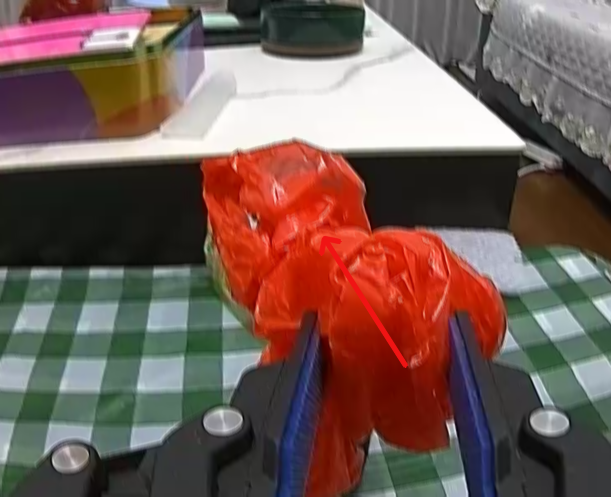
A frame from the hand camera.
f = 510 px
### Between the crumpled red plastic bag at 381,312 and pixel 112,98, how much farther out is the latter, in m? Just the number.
0.269

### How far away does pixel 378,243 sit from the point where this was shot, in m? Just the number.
0.129

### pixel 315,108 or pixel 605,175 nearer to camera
pixel 315,108

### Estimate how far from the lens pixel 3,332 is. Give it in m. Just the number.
0.350

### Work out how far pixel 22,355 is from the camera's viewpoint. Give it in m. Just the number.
0.333

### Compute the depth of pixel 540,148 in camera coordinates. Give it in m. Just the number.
1.311

